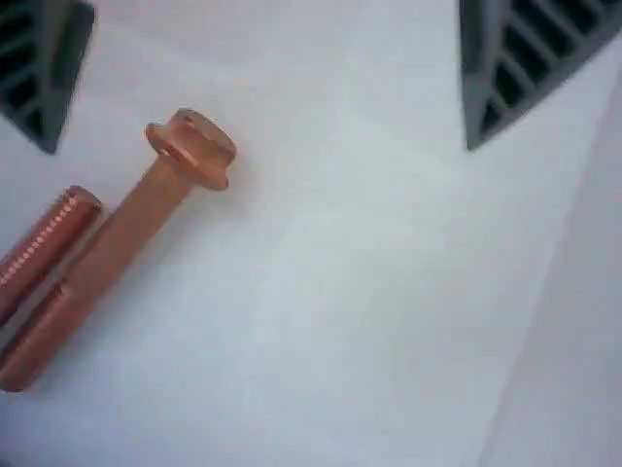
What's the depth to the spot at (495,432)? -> I'd say 19.6 cm.
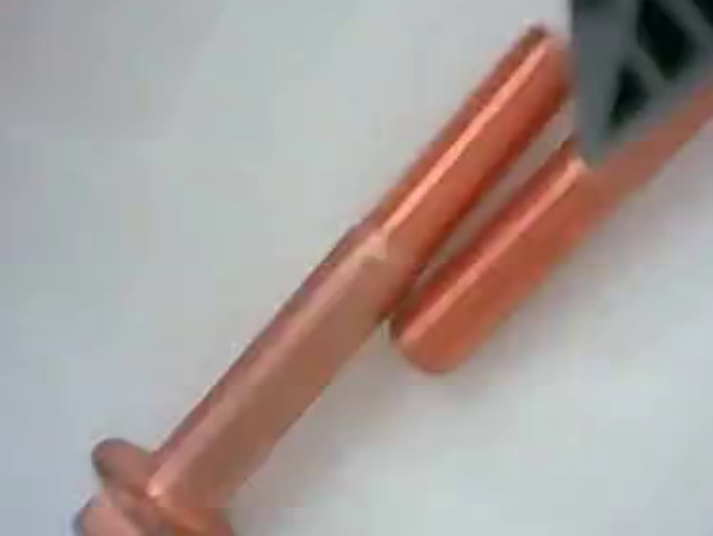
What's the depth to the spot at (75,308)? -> I'd say 21.4 cm.
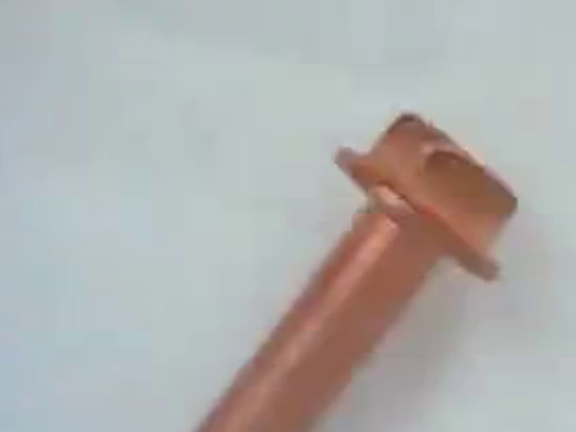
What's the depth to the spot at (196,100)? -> I'd say 24.1 cm.
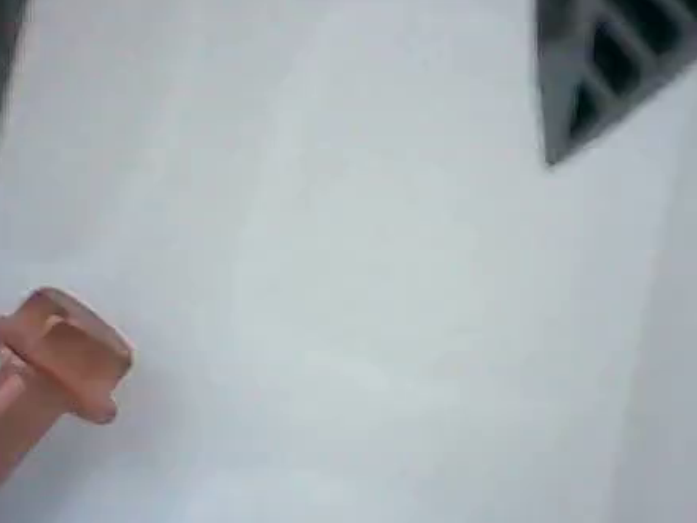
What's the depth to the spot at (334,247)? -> I'd say 22.9 cm.
